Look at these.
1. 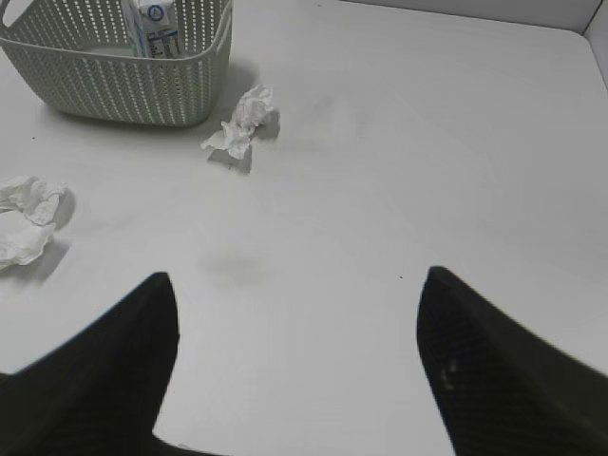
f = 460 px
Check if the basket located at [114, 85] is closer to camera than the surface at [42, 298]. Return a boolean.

False

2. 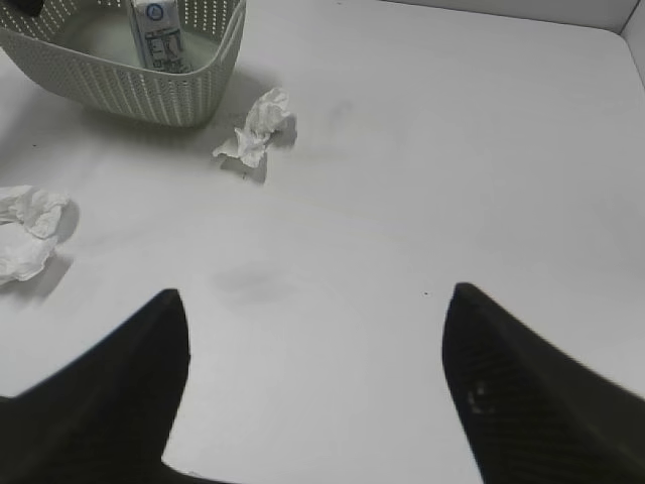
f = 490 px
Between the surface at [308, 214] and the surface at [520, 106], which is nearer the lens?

The surface at [308, 214].

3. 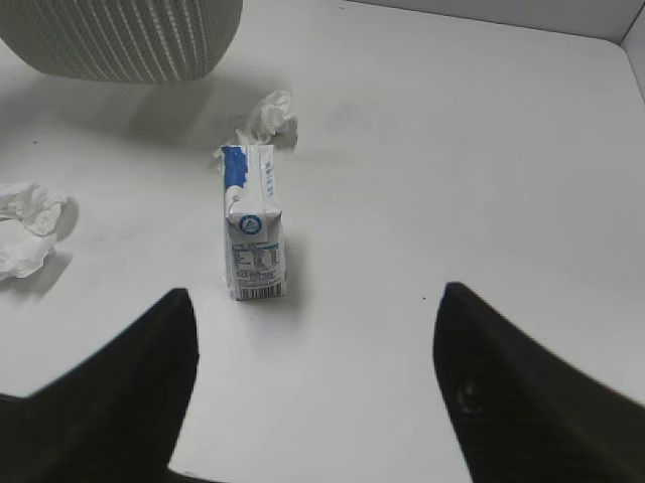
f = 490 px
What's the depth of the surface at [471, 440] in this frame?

Around 0.101 m.

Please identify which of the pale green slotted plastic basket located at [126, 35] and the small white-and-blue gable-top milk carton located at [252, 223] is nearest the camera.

The small white-and-blue gable-top milk carton.

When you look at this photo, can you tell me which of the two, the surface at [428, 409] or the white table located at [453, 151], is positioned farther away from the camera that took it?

The white table located at [453, 151].

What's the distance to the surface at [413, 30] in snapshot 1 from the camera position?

Around 0.601 m.

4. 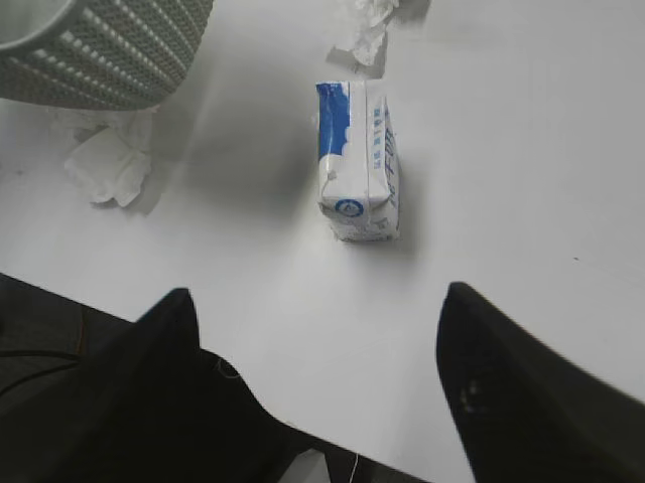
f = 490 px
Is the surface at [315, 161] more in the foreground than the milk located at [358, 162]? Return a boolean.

False

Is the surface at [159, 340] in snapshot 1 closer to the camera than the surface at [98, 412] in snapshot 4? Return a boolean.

False

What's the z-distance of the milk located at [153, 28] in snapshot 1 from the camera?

Around 0.445 m.

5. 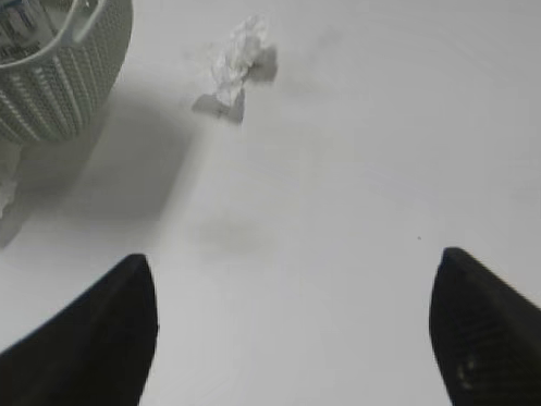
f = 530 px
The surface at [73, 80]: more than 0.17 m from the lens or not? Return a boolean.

True

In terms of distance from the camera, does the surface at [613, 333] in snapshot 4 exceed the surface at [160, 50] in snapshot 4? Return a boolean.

True

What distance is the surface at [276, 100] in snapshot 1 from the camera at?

Around 0.508 m.

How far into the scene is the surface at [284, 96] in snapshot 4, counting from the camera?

Around 0.349 m.

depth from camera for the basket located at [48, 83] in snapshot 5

Around 0.298 m.

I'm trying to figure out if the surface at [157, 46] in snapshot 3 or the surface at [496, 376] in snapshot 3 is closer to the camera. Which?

The surface at [496, 376] in snapshot 3.

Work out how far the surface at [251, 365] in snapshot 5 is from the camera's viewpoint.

Around 0.316 m.

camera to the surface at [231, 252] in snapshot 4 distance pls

Around 0.326 m.

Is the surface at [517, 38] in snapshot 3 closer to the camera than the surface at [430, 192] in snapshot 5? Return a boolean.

False

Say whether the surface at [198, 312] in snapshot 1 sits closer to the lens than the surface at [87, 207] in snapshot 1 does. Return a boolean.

True

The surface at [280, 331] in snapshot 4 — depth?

Around 0.308 m.

